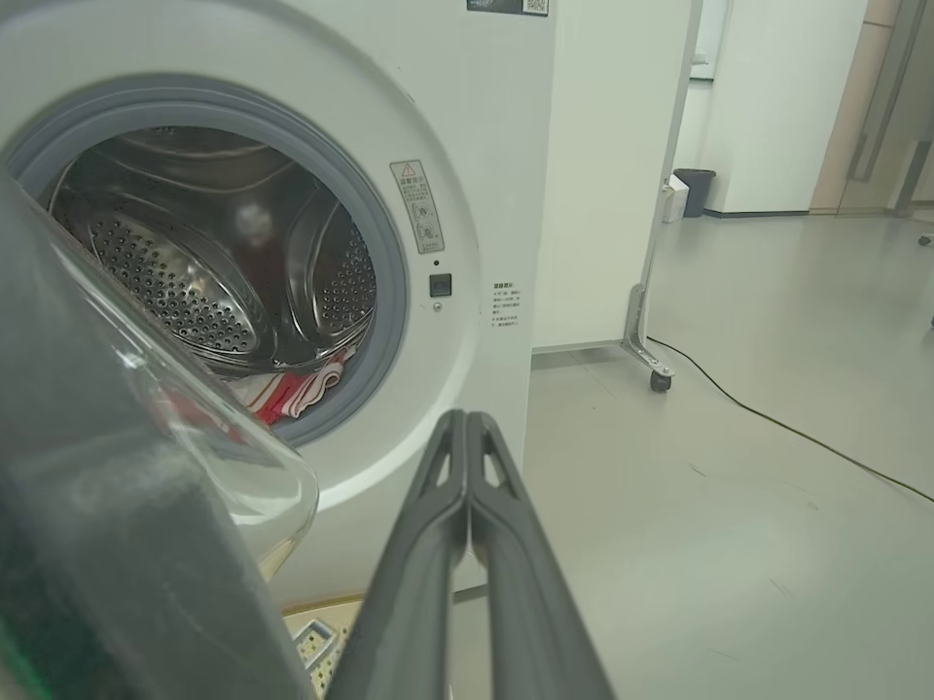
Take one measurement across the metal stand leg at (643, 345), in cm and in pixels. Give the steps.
Actual size ≈ 23.8 cm
Edge pixels: (629, 305), (659, 392)
Size in the image = √((659 - 629)² + (392 - 305)²) = 92 px
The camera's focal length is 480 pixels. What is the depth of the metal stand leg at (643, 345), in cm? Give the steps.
Distance from the camera = focal length × actual size / size in the image = 480 × 23.8 / 92 = 124.2 cm
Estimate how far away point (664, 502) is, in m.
0.850
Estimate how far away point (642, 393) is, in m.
1.179
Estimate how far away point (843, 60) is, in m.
2.526
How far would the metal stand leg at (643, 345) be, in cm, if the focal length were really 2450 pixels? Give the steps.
Distance from the camera = focal length × actual size / size in the image = 2450 × 23.8 / 92 = 633.8 cm
